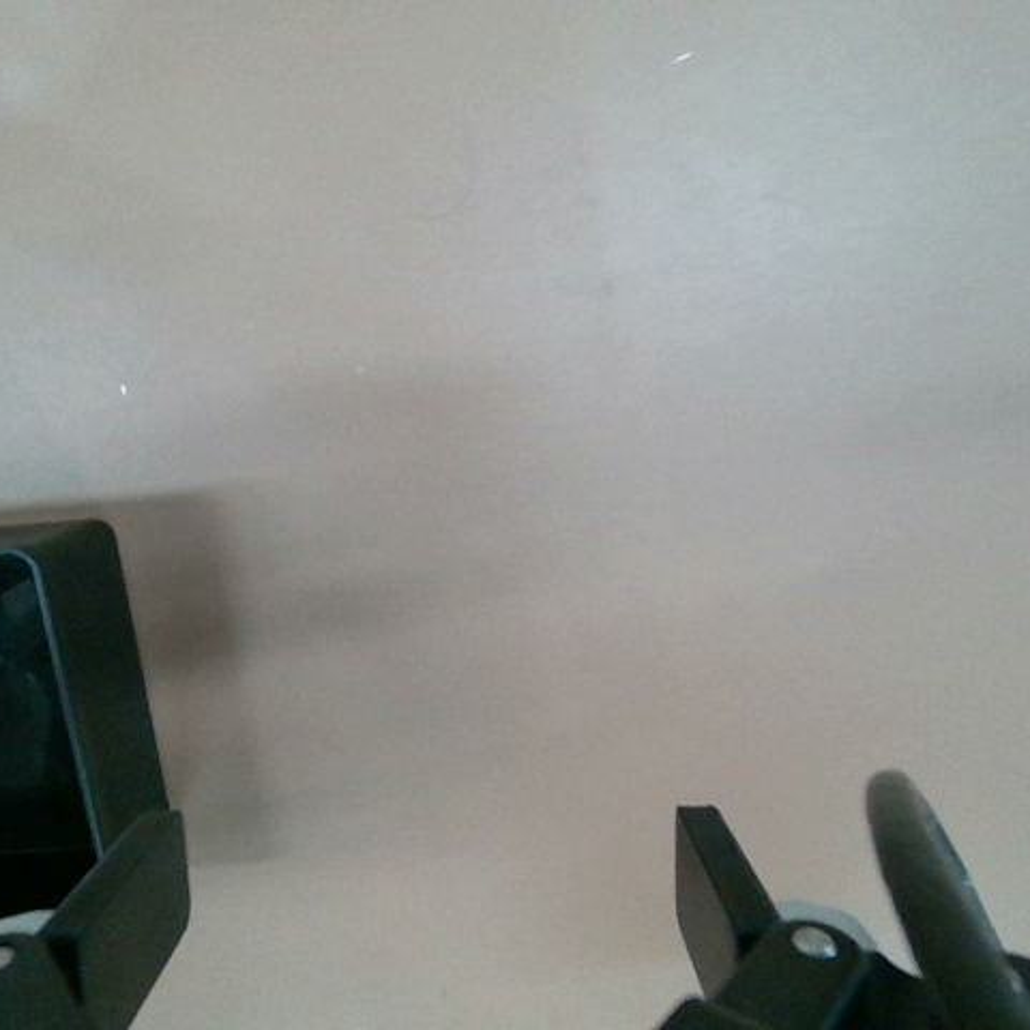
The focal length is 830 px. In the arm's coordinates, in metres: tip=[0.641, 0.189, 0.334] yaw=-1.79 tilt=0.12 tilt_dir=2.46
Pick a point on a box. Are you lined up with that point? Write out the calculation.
Box: at (95, 666)
Going straight down, the gripper lands at: (492, 494)
Error right in the picture ≈ -0.215 m
Error up in the picture ≈ -0.082 m
Picture right, in the arm's axes = (cos(yaw), sin(yaw)) = (cos(-1.79), sin(-1.79)) = (-0.217, -0.976)
Picture up, in the arm's axes = (-sin(yaw), cos(yaw)) = (0.976, -0.217)
Move = error right * picture right + error up * picture up = -0.215 * (-0.217, -0.976) + (-0.082) * (0.976, -0.217) = (-0.033, 0.228) m
Target = tip + move = (0.641, 0.189) + (-0.033, 0.228) = (0.608, 0.417) m
Length of the move = sqrt((-0.033)^2 + 0.228^2) = 0.230 m
Lined up (within 0.02 m)? 0.230 >= 0.02, so no
